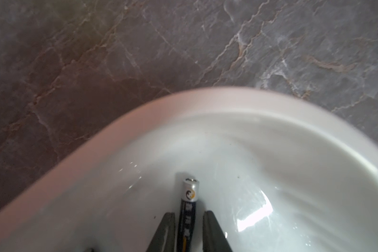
Q1. What is the full left/right, up/down, forward/back move of the jaws toward the black battery at pixel (189,199)? A rough figure will do.
A1. Head 0 cm right, 1 cm up and 1 cm forward.

